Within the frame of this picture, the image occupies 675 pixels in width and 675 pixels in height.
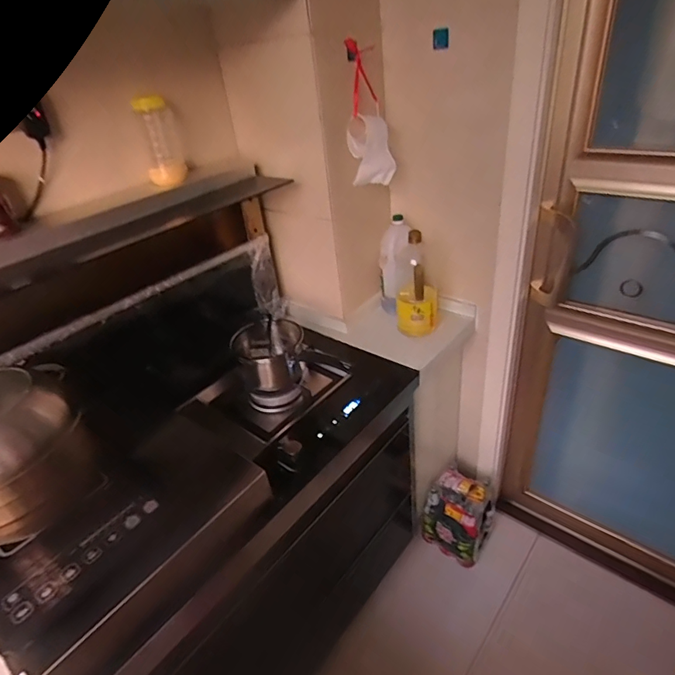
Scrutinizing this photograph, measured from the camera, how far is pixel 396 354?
4.723 ft

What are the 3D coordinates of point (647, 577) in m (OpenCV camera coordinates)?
(0.955, 0.739, 1.416)

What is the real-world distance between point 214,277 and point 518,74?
83.3cm

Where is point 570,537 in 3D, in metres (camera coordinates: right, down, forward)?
(0.784, 0.672, 1.543)

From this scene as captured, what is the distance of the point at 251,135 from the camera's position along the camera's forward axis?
3.910 ft

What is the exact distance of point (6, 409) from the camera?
0.651 metres

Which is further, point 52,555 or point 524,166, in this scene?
point 524,166

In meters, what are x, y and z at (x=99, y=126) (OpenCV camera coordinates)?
(-0.586, -0.520, 1.132)

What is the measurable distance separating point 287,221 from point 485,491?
1.021m

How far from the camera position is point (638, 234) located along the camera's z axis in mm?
1018

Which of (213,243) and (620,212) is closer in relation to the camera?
(620,212)

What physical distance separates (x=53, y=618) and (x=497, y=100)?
1.230m

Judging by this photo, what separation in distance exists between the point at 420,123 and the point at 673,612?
1588 millimetres

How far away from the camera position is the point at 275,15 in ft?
3.119

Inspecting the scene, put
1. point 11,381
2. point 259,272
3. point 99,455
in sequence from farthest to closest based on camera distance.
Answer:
1. point 259,272
2. point 99,455
3. point 11,381

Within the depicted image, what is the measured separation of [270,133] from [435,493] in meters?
1.163

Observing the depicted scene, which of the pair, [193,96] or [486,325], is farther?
[486,325]

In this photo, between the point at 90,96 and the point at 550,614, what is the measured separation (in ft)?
6.641

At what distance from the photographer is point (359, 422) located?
3.661 ft

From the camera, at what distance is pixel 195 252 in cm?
122.9

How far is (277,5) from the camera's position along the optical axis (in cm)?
93.4

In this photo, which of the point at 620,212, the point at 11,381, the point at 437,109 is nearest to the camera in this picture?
the point at 11,381

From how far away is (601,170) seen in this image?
98.1cm
